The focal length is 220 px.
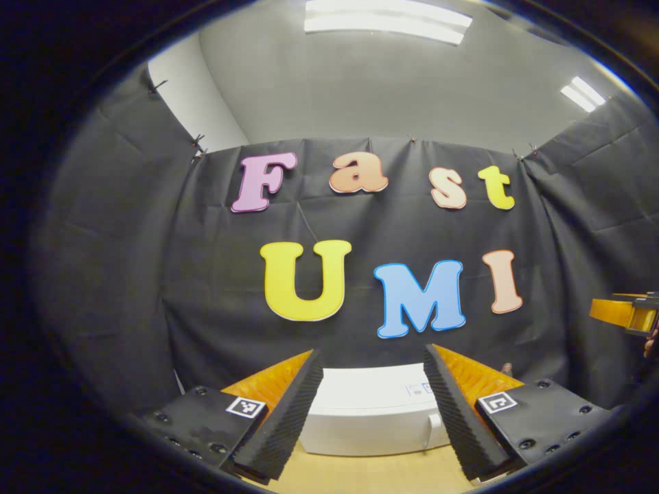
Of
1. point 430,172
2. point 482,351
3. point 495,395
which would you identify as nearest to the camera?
point 495,395

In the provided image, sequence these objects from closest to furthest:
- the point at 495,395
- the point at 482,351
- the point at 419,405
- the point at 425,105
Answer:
1. the point at 495,395
2. the point at 419,405
3. the point at 482,351
4. the point at 425,105

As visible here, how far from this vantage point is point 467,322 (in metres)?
0.686

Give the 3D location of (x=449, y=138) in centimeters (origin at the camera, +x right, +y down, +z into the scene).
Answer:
(134.7, -148.5, 201.8)

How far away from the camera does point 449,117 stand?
1.725m

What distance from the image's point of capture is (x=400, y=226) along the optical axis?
0.825 m

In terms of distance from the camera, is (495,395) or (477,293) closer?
(495,395)

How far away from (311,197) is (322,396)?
817 millimetres

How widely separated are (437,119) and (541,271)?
2.091 metres

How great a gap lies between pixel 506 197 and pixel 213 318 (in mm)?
1481

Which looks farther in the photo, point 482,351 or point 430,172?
point 430,172

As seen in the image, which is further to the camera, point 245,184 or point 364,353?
point 245,184

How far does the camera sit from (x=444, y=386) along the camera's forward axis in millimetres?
79

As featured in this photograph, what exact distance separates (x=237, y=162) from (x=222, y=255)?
22.23 inches

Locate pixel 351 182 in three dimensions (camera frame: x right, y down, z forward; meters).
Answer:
(0.088, -0.316, 0.900)

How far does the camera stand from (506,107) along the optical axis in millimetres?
1259

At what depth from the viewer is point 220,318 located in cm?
73.6

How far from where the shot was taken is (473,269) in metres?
0.741

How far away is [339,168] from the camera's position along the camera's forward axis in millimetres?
935

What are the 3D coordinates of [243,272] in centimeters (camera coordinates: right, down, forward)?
(-33.9, 10.7, 80.6)

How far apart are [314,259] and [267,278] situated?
0.194m

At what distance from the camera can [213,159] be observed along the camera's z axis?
1042 mm

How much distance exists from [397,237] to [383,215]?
120 millimetres
